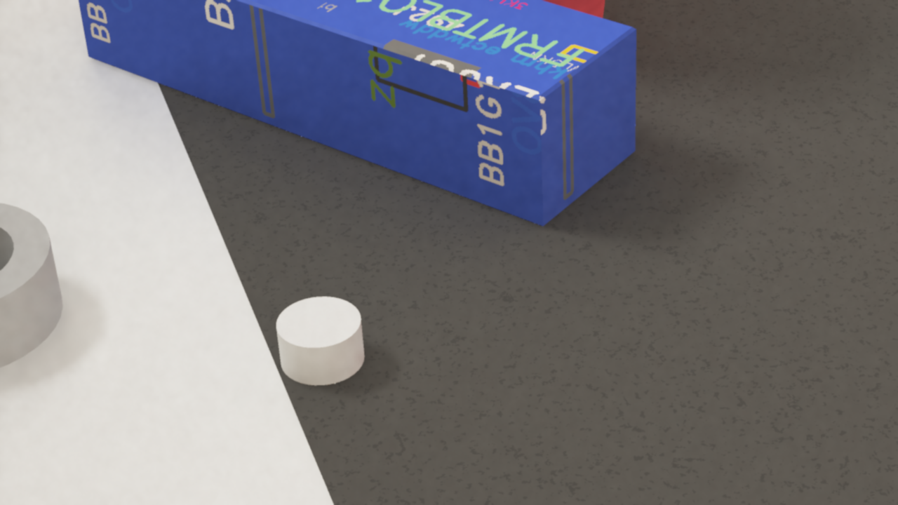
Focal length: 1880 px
how far apart the cap at (320,341) and the surface at (464,64) Close to 3.6 inches.
The surface at (423,244) closer than the surface at (97,463)? Return a boolean. False
How far is it from the surface at (423,244) over to the surface at (175,71)? Looks like 4.4 inches.
which of the surface at (845,229) and the surface at (546,481) does the camera see from farther away The surface at (845,229).
the camera and the cap at (320,341) more than 10 inches apart? Return a boolean. True
